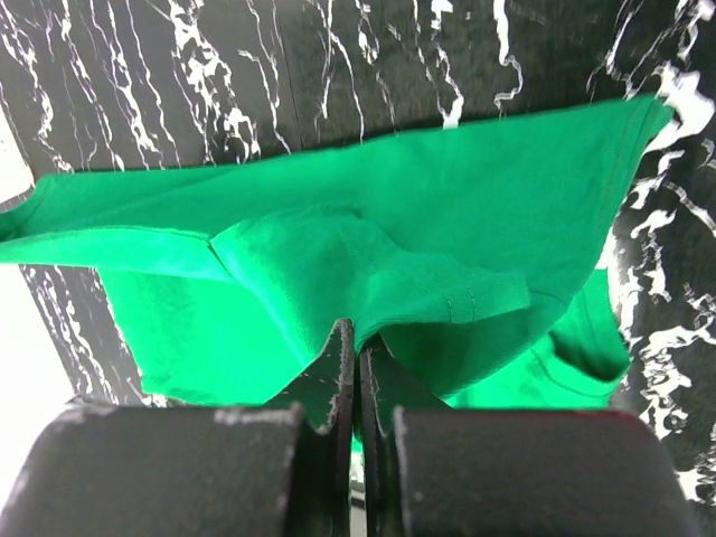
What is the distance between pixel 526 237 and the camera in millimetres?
249

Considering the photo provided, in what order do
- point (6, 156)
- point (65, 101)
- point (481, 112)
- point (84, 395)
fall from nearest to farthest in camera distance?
point (481, 112)
point (65, 101)
point (6, 156)
point (84, 395)

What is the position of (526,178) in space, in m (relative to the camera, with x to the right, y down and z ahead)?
(0.097, -0.056, 0.258)

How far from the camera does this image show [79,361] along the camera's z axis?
0.709m

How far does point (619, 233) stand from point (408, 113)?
15.7cm

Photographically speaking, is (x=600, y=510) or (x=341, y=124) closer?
(x=600, y=510)

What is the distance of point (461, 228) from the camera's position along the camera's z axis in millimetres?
271

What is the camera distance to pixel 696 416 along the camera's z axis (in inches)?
11.23

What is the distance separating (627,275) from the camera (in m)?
0.274

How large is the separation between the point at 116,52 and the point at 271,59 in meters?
0.185

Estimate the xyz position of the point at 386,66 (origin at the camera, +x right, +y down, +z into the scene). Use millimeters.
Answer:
(16, -142, 298)

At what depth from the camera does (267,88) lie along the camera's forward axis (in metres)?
0.349

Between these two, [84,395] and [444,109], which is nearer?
[444,109]

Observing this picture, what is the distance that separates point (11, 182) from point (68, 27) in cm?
27.0

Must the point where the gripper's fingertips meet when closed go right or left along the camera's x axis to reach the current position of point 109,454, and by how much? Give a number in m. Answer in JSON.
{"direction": "left", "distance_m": 0.017}

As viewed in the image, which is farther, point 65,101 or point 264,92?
point 65,101

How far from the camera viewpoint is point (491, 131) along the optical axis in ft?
0.898

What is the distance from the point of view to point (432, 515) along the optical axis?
0.097ft

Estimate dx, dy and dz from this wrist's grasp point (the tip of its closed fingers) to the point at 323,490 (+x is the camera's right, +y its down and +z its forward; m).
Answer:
(-0.003, 0.009, -0.092)

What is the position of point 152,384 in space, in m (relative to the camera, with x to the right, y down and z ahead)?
(-0.292, 0.154, 0.606)

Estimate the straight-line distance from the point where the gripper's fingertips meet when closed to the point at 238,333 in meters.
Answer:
0.356

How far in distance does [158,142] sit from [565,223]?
38.2 cm

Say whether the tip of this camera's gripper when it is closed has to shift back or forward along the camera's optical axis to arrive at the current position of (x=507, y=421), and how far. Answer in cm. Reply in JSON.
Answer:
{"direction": "back", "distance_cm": 11.6}

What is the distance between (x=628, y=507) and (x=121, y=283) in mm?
616

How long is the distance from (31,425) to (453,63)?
909 millimetres

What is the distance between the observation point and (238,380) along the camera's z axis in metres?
0.510

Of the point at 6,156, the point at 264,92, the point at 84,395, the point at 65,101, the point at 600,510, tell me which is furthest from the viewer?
the point at 84,395
